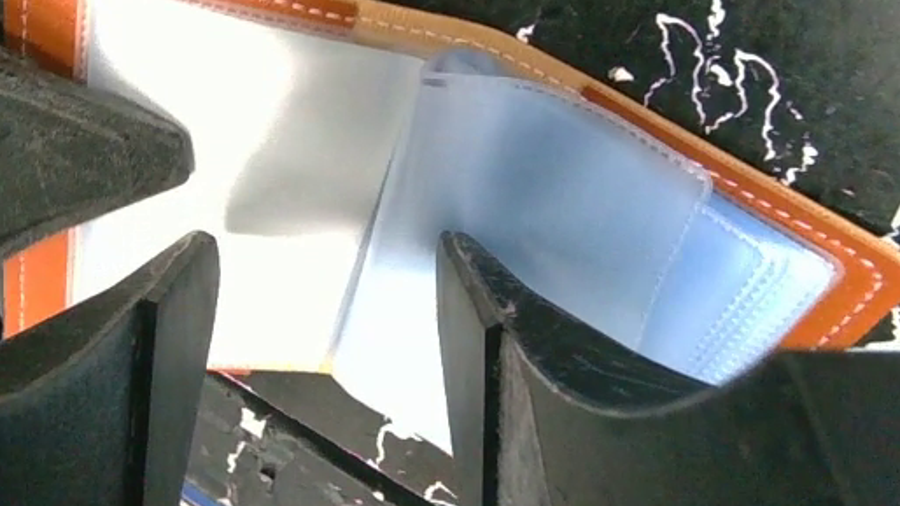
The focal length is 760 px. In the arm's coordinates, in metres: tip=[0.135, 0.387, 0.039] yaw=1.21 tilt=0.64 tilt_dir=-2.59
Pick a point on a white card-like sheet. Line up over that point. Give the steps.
White card-like sheet: pixel (268, 153)
Going straight down, the gripper lands at: (340, 230)
Gap right in the picture ≈ -0.012 m
Gap up in the picture ≈ 0.019 m
Picture right, in the arm's axes = (cos(yaw), sin(yaw)) = (cos(1.21), sin(1.21)) = (0.353, 0.936)
Picture up, in the arm's axes = (-sin(yaw), cos(yaw)) = (-0.936, 0.353)
Move = gap right × picture right + gap up × picture up = -0.012 × (0.353, 0.936) + 0.019 × (-0.936, 0.353) = (-0.022, -0.005) m
Goal = tip + move = (0.135, 0.387) + (-0.022, -0.005) = (0.113, 0.382) m
Length of the move = √((-0.022)² + (-0.005)²) = 0.023 m
Lined up to begin with (within 0.02 m)? 0.023 ≥ 0.02, so no
